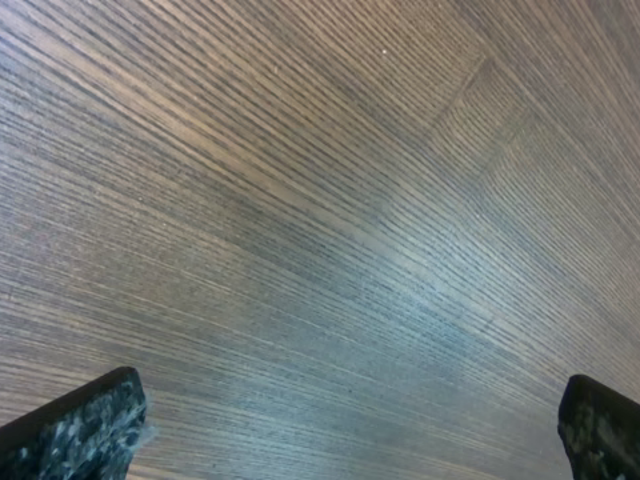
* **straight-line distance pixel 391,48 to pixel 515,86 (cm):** 6.4
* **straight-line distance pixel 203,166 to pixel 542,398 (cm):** 26.2
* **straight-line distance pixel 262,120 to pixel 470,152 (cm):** 9.3
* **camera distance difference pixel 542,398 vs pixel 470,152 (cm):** 9.1
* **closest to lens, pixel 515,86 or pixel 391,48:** pixel 391,48
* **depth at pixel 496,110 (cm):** 18.3
